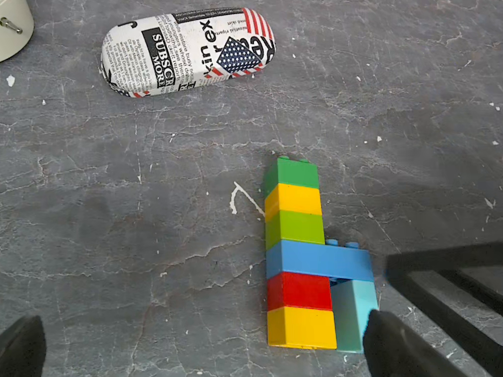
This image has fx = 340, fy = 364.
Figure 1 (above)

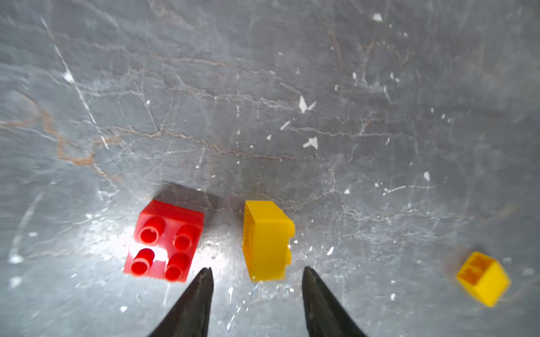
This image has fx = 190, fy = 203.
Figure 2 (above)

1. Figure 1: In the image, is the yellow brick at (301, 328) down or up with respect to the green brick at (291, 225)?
down
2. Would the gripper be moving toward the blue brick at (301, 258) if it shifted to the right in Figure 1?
yes
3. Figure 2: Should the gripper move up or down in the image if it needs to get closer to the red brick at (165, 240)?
up
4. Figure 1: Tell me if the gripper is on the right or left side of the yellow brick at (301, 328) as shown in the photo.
left
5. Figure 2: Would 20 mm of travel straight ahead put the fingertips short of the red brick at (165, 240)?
no
